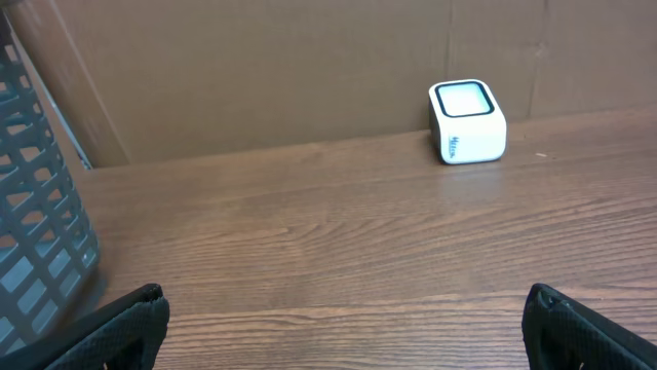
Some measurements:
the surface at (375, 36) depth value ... 53.8 cm.
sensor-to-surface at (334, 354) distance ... 26.0 cm.
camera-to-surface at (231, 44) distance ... 56.1 cm.
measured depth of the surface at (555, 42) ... 52.7 cm.
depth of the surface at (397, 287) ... 30.7 cm.
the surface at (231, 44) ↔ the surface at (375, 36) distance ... 24.1 cm.
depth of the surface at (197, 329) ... 29.6 cm.
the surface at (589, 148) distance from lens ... 47.1 cm.
